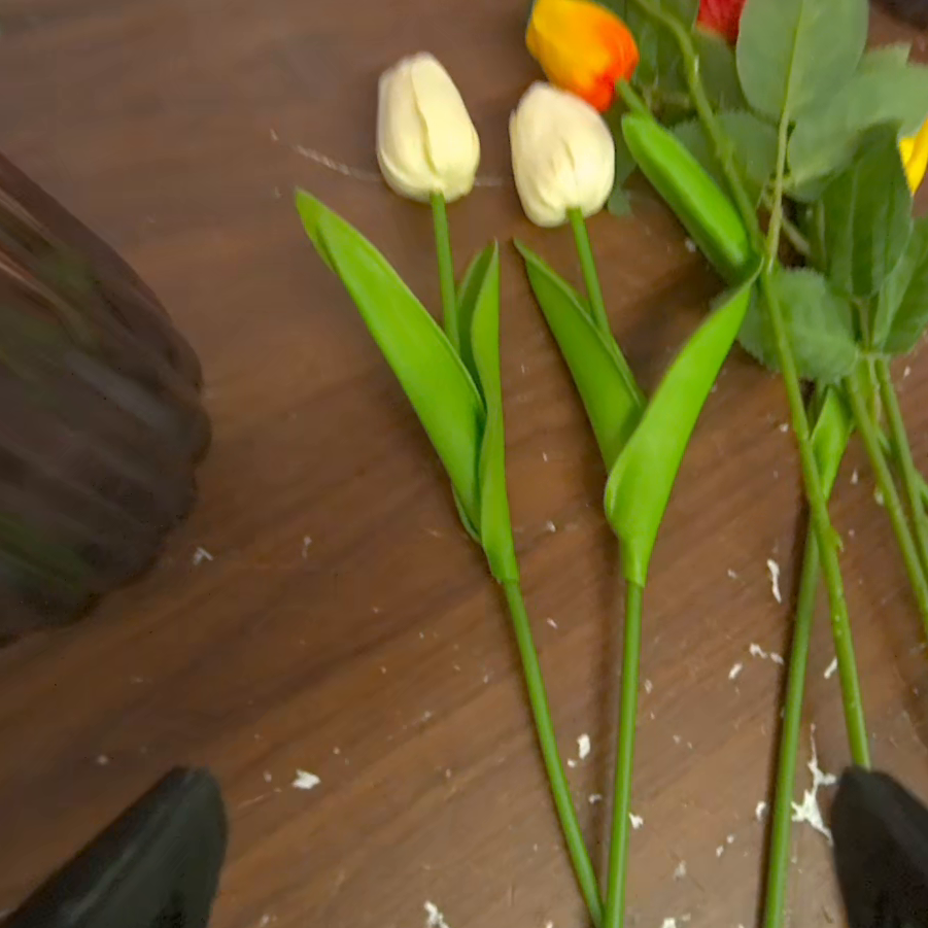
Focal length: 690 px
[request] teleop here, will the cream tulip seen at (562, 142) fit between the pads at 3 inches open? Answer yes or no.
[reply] Yes.
